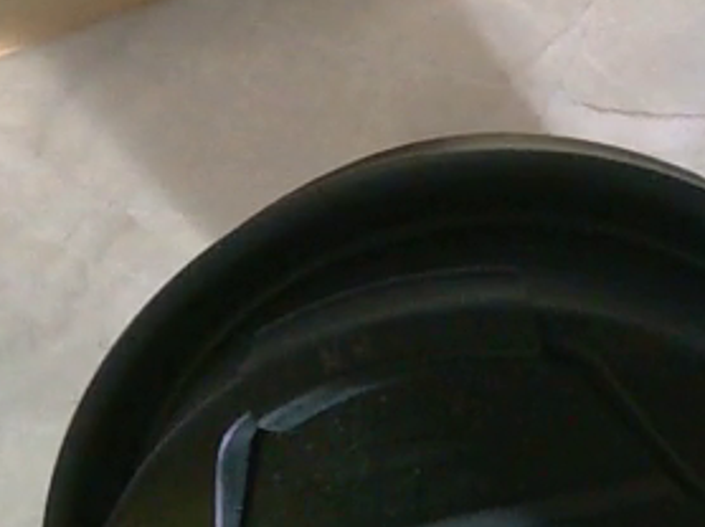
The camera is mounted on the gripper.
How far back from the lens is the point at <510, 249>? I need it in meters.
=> 0.080 m or so.
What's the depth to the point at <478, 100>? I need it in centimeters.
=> That's 19.3 cm.
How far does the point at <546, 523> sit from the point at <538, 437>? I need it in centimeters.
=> I get 0.7 cm.
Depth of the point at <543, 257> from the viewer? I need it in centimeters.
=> Approximately 7.8 cm.
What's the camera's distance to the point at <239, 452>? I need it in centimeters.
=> Its depth is about 7.6 cm.
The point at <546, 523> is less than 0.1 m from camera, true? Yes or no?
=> Yes.
